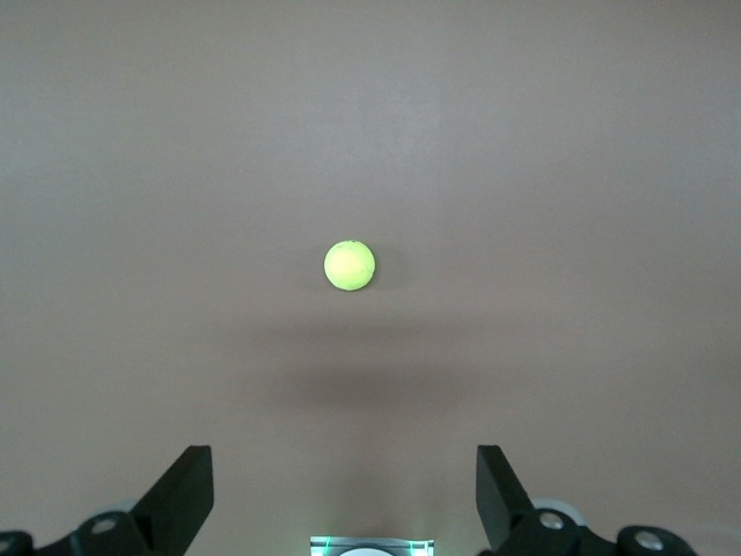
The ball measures 2.7 inches across.
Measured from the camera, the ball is 22.4 inches away.
